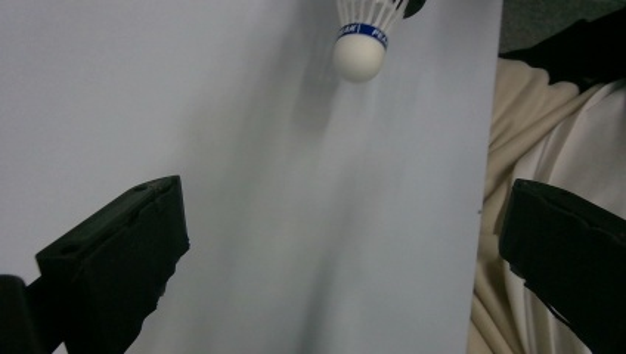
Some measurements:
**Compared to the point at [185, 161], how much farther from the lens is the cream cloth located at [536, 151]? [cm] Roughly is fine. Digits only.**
5

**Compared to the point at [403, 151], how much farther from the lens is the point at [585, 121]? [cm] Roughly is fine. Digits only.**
4

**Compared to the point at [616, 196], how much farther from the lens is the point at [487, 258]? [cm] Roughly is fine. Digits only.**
4

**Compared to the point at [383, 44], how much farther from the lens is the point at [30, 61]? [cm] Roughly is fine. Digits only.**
9

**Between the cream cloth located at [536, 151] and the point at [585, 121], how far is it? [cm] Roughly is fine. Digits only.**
5

